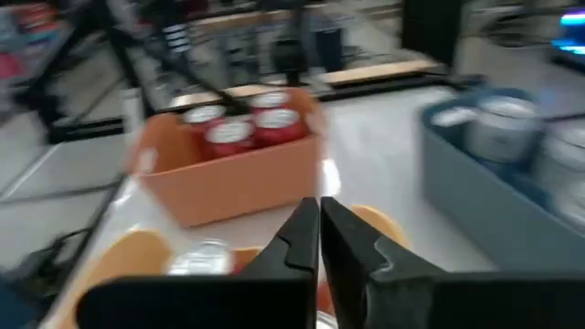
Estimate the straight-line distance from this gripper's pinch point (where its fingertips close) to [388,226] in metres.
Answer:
0.18

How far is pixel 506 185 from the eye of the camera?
11.41 inches

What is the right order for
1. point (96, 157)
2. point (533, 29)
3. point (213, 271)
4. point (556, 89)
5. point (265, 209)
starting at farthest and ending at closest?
point (533, 29), point (556, 89), point (96, 157), point (265, 209), point (213, 271)

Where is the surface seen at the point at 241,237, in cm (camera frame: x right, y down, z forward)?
(-7.4, 10.3, 43.3)

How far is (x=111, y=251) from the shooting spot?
10.78 inches

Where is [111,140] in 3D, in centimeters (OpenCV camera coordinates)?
(-46.7, -6.7, 76.4)

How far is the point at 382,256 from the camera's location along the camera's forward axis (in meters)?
0.07

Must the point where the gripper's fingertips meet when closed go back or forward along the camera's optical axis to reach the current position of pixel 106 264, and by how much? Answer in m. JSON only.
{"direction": "forward", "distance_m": 0.158}

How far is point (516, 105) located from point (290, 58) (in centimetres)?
43.4

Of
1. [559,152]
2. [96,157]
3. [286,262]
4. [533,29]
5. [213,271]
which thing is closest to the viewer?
[286,262]

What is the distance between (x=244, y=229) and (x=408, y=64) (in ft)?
2.18

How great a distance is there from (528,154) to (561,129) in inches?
1.79

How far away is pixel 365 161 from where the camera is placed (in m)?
0.53

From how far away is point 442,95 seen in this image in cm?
68.1

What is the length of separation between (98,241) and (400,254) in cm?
52.5

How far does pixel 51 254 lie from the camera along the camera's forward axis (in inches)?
17.27

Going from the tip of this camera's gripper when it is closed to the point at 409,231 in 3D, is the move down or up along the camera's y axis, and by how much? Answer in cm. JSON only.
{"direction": "down", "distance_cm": 7.1}

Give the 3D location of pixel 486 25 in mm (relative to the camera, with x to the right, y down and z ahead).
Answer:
(2080, -1510, 3145)

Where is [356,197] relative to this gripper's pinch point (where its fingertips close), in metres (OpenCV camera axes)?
(0.090, 0.031, 0.356)

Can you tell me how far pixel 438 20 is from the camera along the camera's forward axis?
1.65 metres

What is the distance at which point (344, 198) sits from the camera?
467 mm

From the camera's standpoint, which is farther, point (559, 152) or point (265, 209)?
point (265, 209)

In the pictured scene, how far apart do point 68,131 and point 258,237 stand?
2.117ft

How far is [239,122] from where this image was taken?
47.1 centimetres

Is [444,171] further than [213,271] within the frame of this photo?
Yes

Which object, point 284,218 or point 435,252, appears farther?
point 284,218

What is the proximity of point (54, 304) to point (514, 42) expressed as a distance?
365.5 cm
